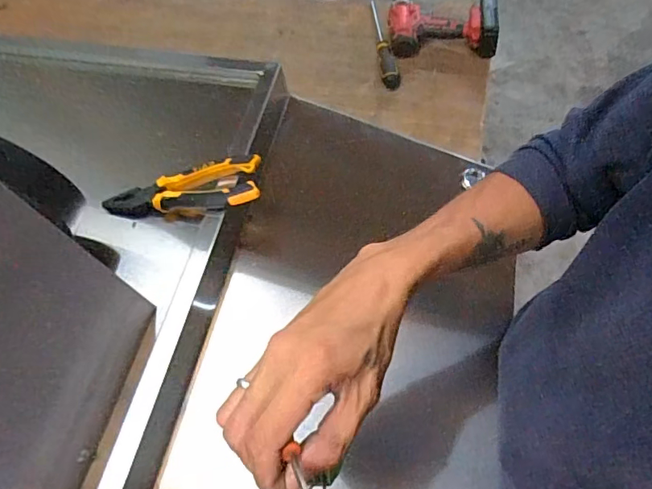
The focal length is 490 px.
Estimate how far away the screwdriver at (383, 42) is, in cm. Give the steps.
Edges: (374, 1), (392, 91)
Actual size parallel to the image plane ≈ 17.7 cm
Size in the image = √((392 - 374)² + (91 - 1)²) = 92 px
Distance = focal length × actual size / size in the image = 490 × 17.7 / 92 = 94.3 cm
